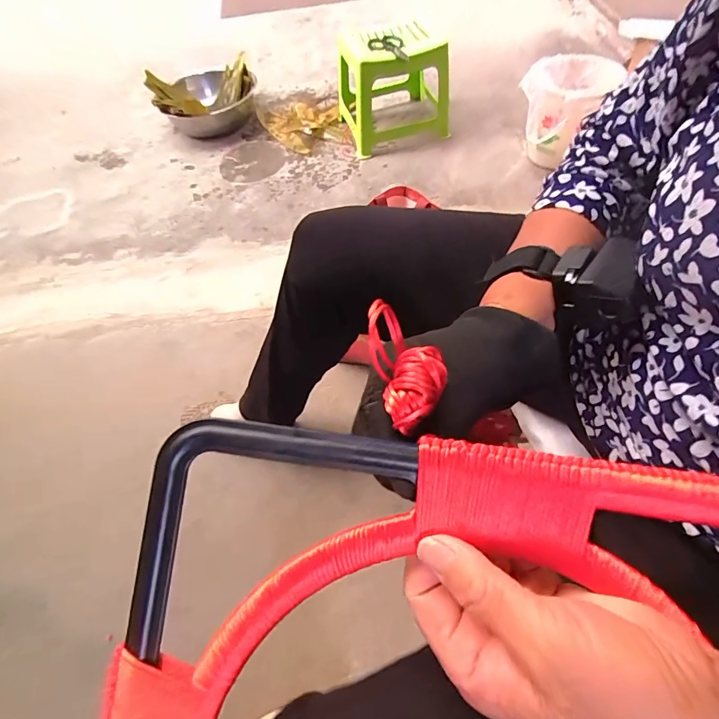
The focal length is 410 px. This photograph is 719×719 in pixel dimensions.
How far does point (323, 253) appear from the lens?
19.54 inches

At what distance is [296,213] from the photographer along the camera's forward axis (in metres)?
1.17

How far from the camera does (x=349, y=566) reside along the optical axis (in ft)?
0.63

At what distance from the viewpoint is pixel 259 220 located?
1201 mm

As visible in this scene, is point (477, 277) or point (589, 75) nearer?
point (477, 277)

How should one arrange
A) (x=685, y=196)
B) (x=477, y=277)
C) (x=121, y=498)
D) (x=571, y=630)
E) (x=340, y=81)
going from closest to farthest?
(x=571, y=630) → (x=685, y=196) → (x=477, y=277) → (x=121, y=498) → (x=340, y=81)

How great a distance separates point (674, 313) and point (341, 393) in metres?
0.67

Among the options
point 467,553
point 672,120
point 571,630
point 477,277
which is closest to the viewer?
point 571,630

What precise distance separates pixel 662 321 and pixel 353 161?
1.27m

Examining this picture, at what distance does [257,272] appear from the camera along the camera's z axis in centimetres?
110.3

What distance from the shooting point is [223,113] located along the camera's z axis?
52.93 inches

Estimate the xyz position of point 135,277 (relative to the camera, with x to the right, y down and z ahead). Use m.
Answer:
(-0.637, -0.235, 1.156)

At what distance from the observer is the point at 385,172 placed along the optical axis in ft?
4.24

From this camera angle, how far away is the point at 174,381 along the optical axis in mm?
882

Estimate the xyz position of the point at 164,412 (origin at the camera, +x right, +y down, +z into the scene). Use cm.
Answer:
(-40.5, 10.9, 84.2)

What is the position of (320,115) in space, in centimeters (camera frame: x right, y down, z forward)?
(-13.8, -85.9, 143.1)

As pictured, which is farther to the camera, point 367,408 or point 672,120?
point 672,120

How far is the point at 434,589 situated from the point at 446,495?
0.04 metres

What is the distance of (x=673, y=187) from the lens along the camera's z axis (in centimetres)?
22.0

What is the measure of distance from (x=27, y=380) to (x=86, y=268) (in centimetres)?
40.3

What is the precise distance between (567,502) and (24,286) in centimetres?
137.4

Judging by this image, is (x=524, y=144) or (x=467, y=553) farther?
(x=524, y=144)

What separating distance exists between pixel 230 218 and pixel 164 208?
250 mm
